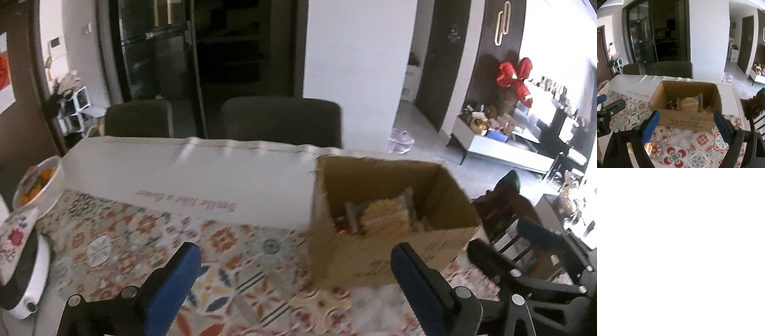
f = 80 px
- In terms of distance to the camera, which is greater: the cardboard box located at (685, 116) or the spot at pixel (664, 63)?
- The spot at pixel (664, 63).
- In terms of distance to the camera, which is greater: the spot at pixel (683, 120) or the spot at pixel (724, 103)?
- The spot at pixel (724, 103).
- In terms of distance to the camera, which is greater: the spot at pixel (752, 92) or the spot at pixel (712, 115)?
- The spot at pixel (752, 92).
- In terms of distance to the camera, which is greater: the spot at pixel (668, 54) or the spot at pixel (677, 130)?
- The spot at pixel (668, 54).
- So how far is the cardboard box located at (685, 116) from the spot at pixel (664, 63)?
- Approx. 564 mm.
